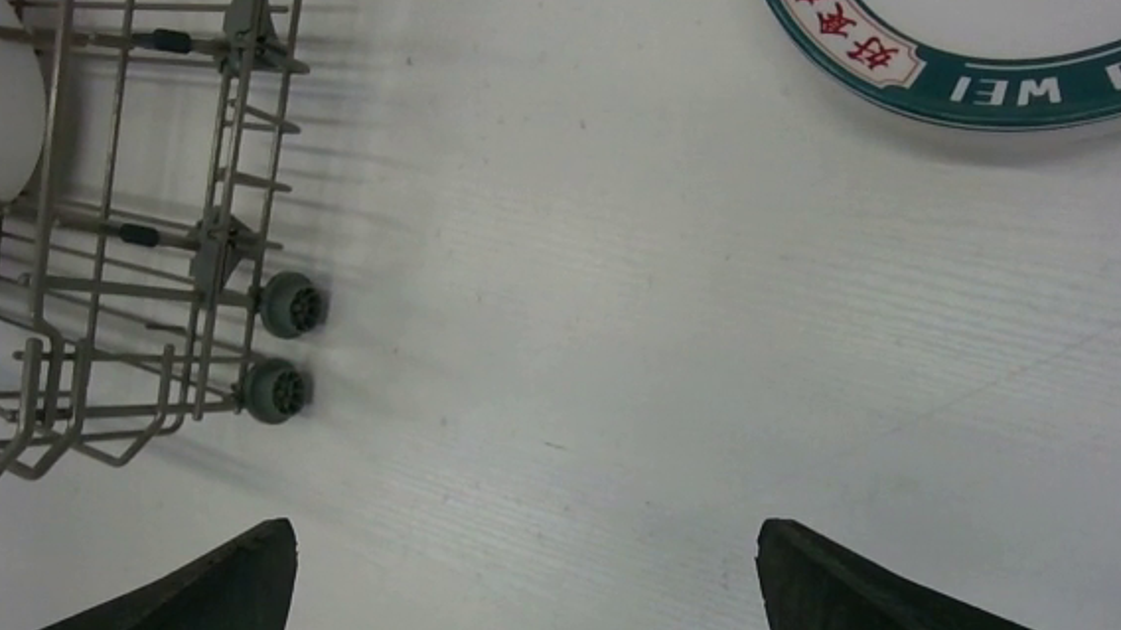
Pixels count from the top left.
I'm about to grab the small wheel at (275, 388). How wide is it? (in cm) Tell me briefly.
Somewhere near 3.4cm.
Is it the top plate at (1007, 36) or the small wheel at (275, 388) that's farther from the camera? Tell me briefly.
The small wheel sits farther back.
